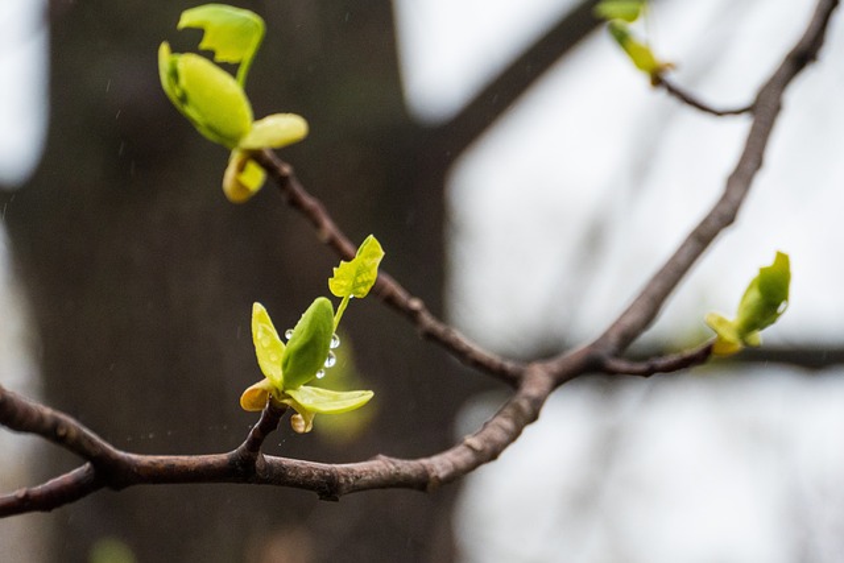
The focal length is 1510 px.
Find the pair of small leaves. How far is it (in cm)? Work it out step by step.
Position in the image: (311, 346)
Opposite edges: (259, 409), (372, 237)
Size in pixels = sqrt((372 - 259)^2 + (409 - 237)^2) = 206 px
Physical size: about 3.5 cm
Depth = focal length * physical size / size in pixels = 1510 * 3.5 / 206 = 25.7 cm
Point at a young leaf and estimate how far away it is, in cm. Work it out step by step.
Position in the image: (206, 96)
Opposite edges: (158, 49), (244, 135)
Size in pixels = sqrt((244 - 158)^2 + (135 - 49)^2) = 122 px
Physical size: about 2.3 cm
Depth = focal length * physical size / size in pixels = 1510 * 2.3 / 122 = 28.5 cm
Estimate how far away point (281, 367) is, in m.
0.253
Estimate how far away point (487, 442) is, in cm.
29.5
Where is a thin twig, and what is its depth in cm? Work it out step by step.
Position in the image: (385, 280)
Opposite edges: (253, 156), (514, 385)
Size in pixels = sqrt((514 - 253)^2 + (385 - 156)^2) = 347 px
Physical size: about 8.4 cm
Depth = focal length * physical size / size in pixels = 1510 * 8.4 / 347 = 36.6 cm
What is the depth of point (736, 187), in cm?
37.8
